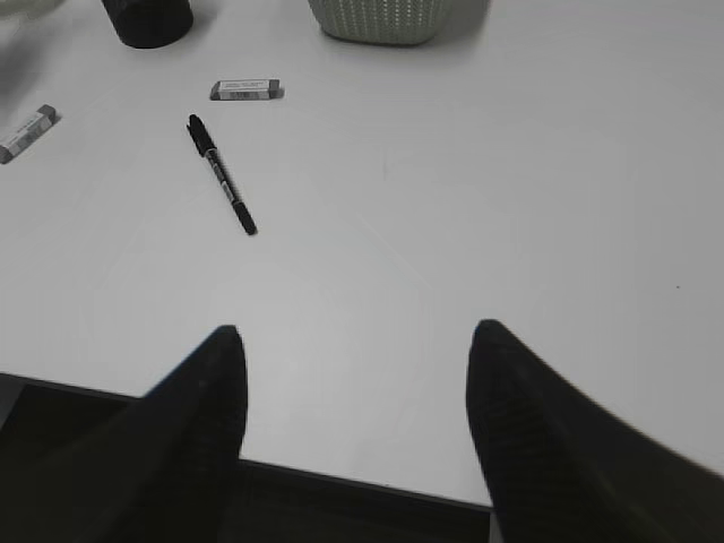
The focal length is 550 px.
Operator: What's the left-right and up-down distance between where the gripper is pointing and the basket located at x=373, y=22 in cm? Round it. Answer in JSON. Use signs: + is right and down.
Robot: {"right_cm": 2, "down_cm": -5}
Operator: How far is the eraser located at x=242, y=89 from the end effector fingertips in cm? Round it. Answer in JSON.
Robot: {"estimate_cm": 42}
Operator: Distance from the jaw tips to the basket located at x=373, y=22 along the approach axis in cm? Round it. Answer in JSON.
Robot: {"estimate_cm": 44}
